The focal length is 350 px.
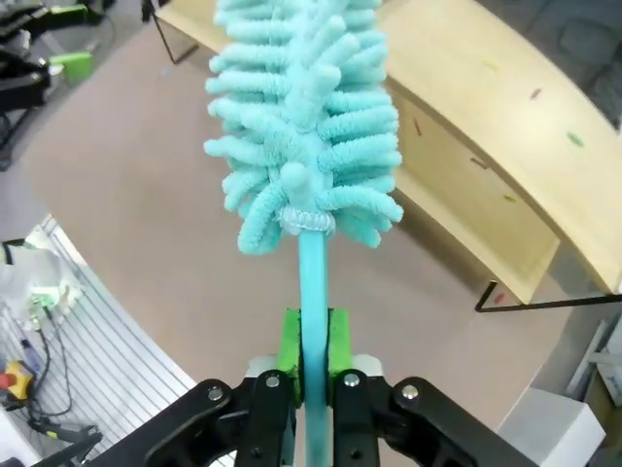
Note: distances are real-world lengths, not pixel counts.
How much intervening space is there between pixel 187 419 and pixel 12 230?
2.234 metres

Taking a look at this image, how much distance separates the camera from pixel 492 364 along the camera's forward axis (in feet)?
1.887

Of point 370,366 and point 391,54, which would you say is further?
point 391,54

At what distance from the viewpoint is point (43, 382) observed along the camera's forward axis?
26.29 inches

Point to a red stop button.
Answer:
[11,374]

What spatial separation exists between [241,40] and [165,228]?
557 millimetres

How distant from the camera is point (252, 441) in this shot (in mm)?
78

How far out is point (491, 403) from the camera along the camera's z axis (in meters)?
0.561

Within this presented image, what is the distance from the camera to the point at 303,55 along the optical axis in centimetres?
10.5

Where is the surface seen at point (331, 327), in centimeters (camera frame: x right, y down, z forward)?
(0.7, 3.1, 12.3)

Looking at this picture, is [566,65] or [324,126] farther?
[566,65]

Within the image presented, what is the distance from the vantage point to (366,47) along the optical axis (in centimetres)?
10.6

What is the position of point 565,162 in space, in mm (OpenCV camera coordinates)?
(260, -80, 288)

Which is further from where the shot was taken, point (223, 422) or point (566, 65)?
point (566, 65)

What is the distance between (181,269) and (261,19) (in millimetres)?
548

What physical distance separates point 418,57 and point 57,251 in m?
0.894

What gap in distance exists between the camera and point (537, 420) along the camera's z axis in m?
1.125

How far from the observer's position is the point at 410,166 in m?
0.472
